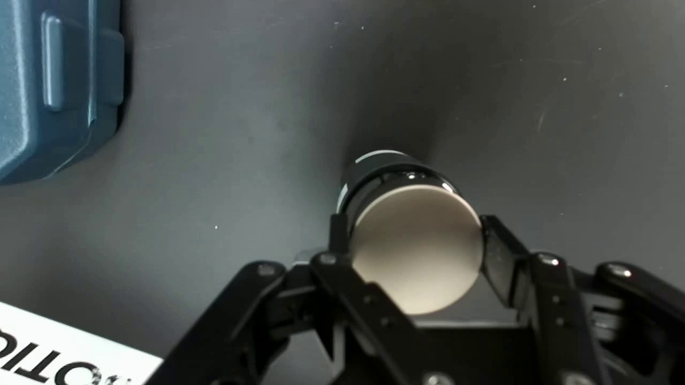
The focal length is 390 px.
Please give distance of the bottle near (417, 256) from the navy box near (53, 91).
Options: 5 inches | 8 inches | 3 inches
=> 8 inches
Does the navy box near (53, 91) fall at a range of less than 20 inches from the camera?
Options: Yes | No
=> Yes
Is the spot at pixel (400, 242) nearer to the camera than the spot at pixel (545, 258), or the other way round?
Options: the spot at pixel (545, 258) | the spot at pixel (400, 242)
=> the spot at pixel (545, 258)
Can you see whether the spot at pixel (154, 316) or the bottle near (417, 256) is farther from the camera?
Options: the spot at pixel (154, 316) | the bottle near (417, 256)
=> the spot at pixel (154, 316)
